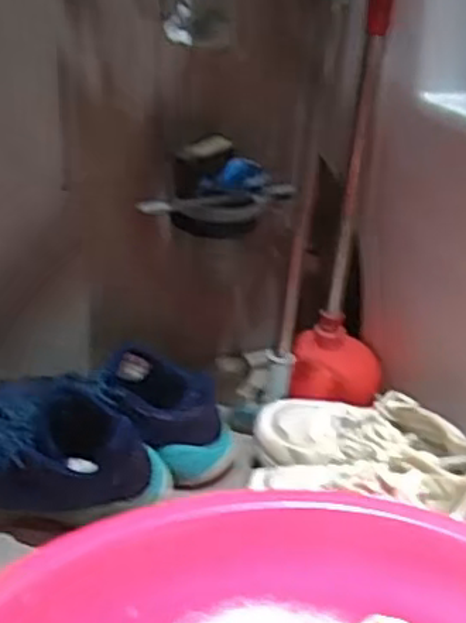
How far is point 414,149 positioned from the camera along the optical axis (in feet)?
2.82

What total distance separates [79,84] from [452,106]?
1.226 feet

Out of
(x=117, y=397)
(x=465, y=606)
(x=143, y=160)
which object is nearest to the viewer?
(x=465, y=606)

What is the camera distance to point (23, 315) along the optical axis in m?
0.90

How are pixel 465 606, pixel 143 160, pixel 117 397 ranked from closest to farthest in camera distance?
pixel 465 606 < pixel 117 397 < pixel 143 160

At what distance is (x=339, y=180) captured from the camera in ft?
3.07

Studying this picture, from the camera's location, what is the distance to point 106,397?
2.642ft

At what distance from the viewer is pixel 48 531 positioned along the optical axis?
0.80 m

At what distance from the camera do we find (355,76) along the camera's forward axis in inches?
32.54

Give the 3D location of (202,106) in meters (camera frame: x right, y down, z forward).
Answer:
(-0.030, -0.224, 0.865)

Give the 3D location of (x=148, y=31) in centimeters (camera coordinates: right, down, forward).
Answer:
(-7.6, -26.3, 74.8)

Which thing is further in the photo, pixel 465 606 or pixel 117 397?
pixel 117 397

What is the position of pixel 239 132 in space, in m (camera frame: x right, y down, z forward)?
(0.010, -0.209, 0.914)

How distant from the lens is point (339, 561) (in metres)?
0.58

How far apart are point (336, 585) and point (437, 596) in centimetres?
7.5

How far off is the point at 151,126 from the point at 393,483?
0.46 metres

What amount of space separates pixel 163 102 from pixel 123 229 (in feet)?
0.51

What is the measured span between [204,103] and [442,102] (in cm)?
26.4

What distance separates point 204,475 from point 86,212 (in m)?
0.31

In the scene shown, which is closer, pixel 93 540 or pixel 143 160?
pixel 93 540

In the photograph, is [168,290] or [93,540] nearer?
[93,540]

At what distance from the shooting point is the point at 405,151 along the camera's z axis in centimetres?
86.4

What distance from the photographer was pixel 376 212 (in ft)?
3.02
